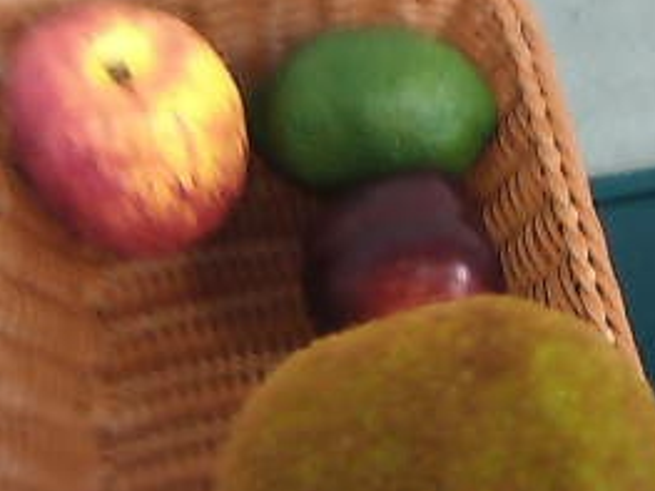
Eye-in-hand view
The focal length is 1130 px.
Input: What's the depth of the green fruit at (379, 105) in this frame? Give it in cm. Leave out the unit.
Output: 36.9
Input: what is distance of pixel (310, 193) to the camera
Give it in cm. Leave out the unit.
Output: 39.1
Input: Distance from pixel (61, 320) to the green fruit at (379, 105)? Give it in cm. Leave out the unit.
Output: 12.2
Input: Find the depth of pixel (262, 347). Give it in cm. Leave out the unit.
Output: 38.4
Input: Not the pixel distance, the real one: how far is pixel (235, 370) from pixel (347, 178)? Give it in cm. Leave out the unit.
Output: 7.4
Input: Give the depth of pixel (75, 193) relative to the camera. Give it in cm. Leave out the unit.
Output: 35.4
